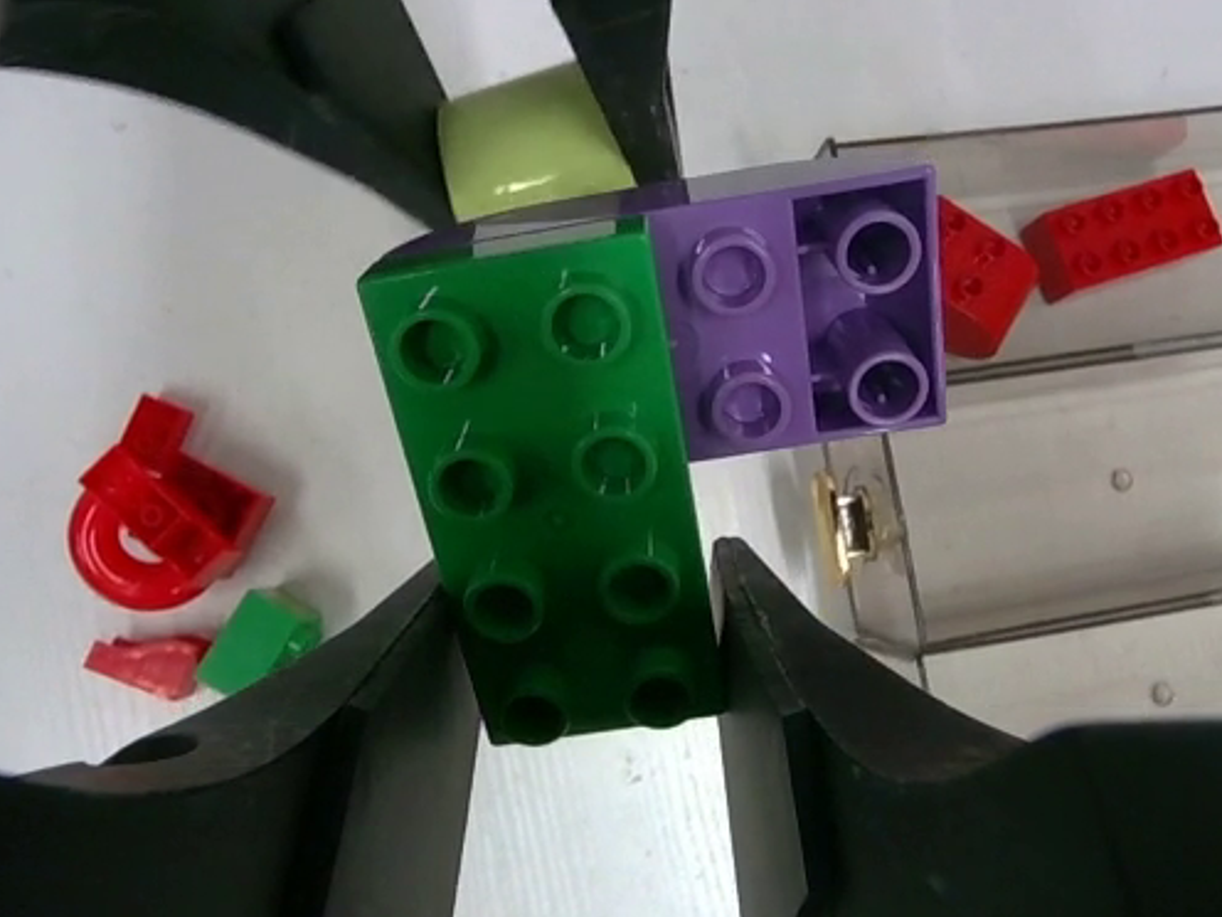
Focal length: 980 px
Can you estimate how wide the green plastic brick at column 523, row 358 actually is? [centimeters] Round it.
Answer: 3 centimeters.
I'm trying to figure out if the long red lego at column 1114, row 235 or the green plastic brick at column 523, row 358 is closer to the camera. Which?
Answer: The green plastic brick.
